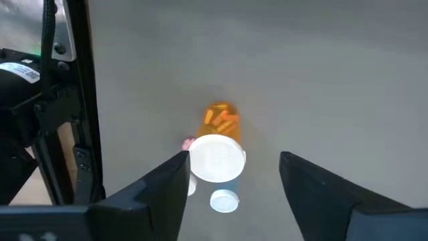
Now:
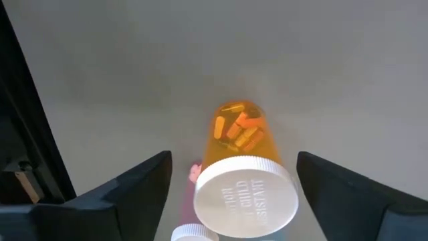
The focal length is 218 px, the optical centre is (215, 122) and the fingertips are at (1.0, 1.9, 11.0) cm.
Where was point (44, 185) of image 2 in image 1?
[82, 133]
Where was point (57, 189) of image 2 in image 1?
[90, 138]
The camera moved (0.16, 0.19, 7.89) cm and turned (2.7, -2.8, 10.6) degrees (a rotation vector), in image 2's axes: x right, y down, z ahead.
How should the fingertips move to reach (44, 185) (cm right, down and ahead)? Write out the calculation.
Same point in image 1: (82, 133)
Lens distortion: small
Corrected for the turn = (82, 133) rotated by (-2.7, 2.8, -10.6) degrees = (100, 166)
Shift in x = 100 - 44 = 56 px
Pixels from centre = 100 - 215 = -115 px
Depth = (focal length * move right - pixels from centre * move ahead) / shift = (218 * 0.16 - (-115) * 7.89) / 56 = (34.88 - (-907.35)) / 56 = 942.23 / 56 = 16.8 cm
Right of the camera ≈ -13.4 cm
Down from the camera ≈ 4.9 cm
From the fingertips = (right, down, depth) - fingertips = (-13.4, 4.9, 16.8) - (1.0, 1.9, 11.0) = (-14.4, 3.0, 5.8) cm
Would the fingertips close on that exact spot? no
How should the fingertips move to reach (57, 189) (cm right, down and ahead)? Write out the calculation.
Same point in image 1: (90, 138)
Lens distortion: small
Corrected for the turn = (90, 138) rotated by (-2.7, 2.8, -10.6) degrees = (109, 169)
Shift in x = 109 - 57 = 52 px
Pixels from centre = 109 - 215 = -106 px
Depth = (focal length * move right - pixels from centre * move ahead) / shift = (218 * 0.16 - (-106) * 7.89) / 52 = (34.88 - (-836.34)) / 52 = 871.22 / 52 = 16.8 cm
Right of the camera ≈ -12.4 cm
Down from the camera ≈ 5.2 cm
From the fingertips = (right, down, depth) - fingertips = (-12.4, 5.2, 16.8) - (1.0, 1.9, 11.0) = (-13.4, 3.3, 5.8) cm
Would the fingertips close on that exact spot? no
